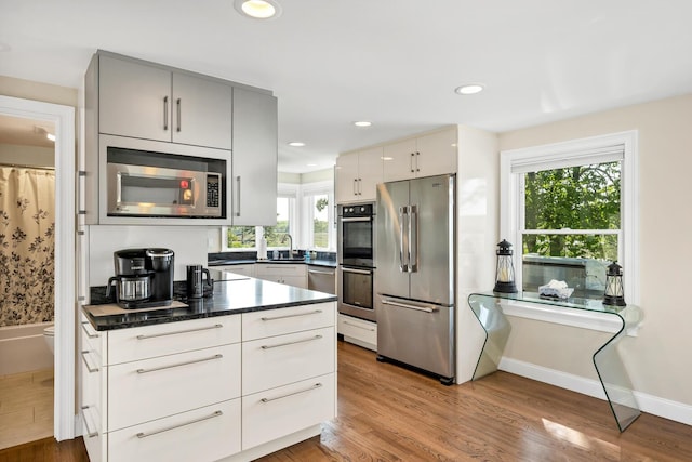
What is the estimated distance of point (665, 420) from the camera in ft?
9.41

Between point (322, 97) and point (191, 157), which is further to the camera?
point (322, 97)

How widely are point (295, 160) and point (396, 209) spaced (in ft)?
6.34

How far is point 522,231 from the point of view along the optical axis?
3873mm

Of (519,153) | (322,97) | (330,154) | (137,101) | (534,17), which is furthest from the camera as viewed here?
(330,154)

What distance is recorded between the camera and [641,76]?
2.50 meters

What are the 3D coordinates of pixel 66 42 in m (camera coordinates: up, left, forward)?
(0.94, 1.40, 2.04)

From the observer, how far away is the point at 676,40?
2.02 meters

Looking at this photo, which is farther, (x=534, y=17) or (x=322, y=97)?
(x=322, y=97)

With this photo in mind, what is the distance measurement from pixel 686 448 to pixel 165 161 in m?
3.59

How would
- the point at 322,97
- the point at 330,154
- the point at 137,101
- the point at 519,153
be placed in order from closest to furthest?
the point at 137,101
the point at 322,97
the point at 519,153
the point at 330,154

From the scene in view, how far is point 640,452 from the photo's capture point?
2453 mm

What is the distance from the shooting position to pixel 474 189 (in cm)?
367

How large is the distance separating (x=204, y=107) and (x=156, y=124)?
0.31m

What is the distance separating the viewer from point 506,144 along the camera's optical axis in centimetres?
390

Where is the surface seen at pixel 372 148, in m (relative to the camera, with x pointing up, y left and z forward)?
(0.89, -0.29, 4.41)

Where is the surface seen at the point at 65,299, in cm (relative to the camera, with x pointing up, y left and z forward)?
(-43, 179, 260)

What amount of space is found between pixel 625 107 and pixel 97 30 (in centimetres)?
352

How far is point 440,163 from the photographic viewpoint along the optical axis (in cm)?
368

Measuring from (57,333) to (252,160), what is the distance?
1.66 meters

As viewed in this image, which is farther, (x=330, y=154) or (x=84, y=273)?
(x=330, y=154)

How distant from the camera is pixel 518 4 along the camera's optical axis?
171 cm

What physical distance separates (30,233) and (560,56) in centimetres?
495
